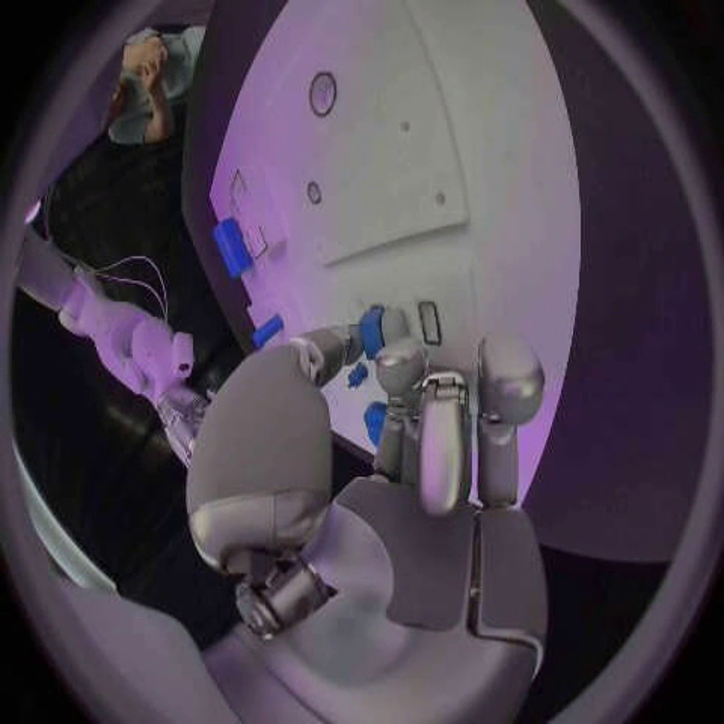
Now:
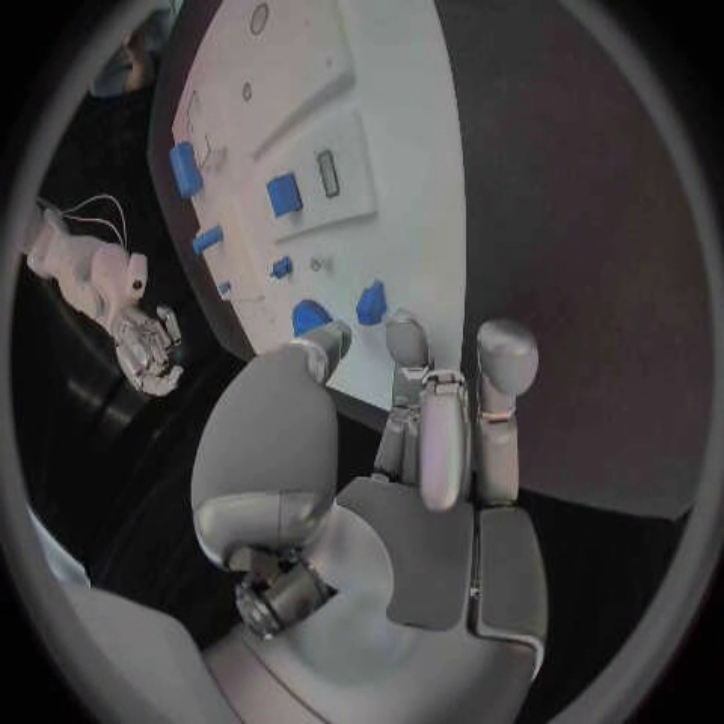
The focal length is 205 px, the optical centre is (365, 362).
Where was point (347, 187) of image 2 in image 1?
[450, 340]
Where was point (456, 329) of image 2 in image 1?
[534, 456]
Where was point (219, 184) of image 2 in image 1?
[276, 274]
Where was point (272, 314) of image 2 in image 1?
[338, 399]
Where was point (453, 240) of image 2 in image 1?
[546, 399]
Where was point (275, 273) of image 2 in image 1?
[354, 385]
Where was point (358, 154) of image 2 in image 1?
[467, 312]
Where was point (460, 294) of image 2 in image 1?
[543, 435]
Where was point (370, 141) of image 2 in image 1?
[480, 298]
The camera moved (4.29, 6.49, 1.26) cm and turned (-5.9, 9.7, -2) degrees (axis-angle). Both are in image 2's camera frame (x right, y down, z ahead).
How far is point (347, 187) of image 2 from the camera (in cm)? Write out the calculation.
In image 1: (450, 340)
Lens distortion: too large to triangulate
Depth ≈ 10.9 cm
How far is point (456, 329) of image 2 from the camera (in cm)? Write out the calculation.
In image 1: (534, 456)
Lens distortion: too large to triangulate
Depth ≈ 12.8 cm
